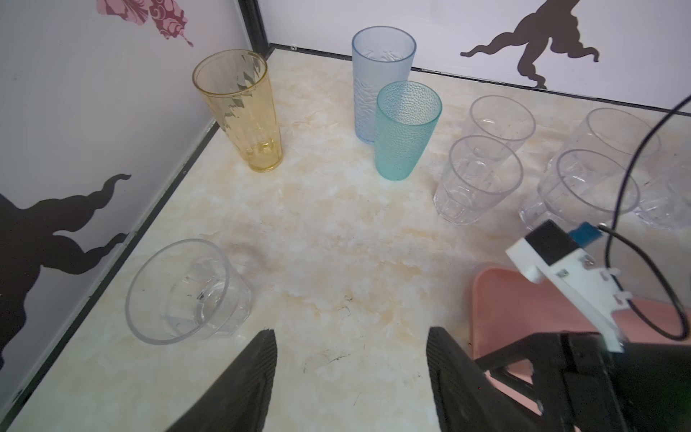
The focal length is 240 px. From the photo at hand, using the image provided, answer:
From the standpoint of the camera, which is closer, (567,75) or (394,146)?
(394,146)

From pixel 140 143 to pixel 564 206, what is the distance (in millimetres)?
585

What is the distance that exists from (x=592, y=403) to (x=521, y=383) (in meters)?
0.085

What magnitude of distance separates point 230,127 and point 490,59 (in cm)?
53.2

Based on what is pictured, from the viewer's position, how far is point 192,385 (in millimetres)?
248

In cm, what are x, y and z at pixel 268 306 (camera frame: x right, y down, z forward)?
(-9.6, 11.1, 28.6)

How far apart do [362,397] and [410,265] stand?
0.145 meters

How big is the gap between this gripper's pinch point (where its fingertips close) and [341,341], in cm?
19.7

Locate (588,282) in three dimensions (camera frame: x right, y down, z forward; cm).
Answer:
(17.9, 5.4, 18.1)

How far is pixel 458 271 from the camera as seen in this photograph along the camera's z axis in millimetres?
309

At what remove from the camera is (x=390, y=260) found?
1.034 ft

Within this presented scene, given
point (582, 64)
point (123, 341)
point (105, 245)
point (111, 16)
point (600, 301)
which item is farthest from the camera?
point (582, 64)

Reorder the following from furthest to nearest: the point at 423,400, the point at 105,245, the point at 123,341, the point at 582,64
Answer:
the point at 582,64 → the point at 105,245 → the point at 123,341 → the point at 423,400

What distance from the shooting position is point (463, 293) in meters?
0.295

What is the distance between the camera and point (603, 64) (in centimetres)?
47.4

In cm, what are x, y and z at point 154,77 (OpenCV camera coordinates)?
(-30.3, -18.5, 37.5)

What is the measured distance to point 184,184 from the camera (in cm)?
36.8

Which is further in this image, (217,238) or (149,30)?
(149,30)

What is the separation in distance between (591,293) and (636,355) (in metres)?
0.039

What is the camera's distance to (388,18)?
49.9 centimetres

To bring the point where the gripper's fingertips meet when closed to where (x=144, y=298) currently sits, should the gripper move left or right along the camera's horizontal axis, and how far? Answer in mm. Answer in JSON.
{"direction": "left", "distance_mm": 181}

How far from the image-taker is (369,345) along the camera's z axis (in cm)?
26.7

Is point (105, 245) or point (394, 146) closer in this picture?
point (394, 146)

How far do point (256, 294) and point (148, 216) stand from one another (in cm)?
25.4

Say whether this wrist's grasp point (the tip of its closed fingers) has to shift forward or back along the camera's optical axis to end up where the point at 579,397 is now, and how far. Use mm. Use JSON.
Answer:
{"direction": "forward", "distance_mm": 54}

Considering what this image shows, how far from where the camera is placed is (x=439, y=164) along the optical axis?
1.299 ft

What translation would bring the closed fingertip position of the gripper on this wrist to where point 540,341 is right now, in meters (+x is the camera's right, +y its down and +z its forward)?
(0.136, 0.039, 0.076)
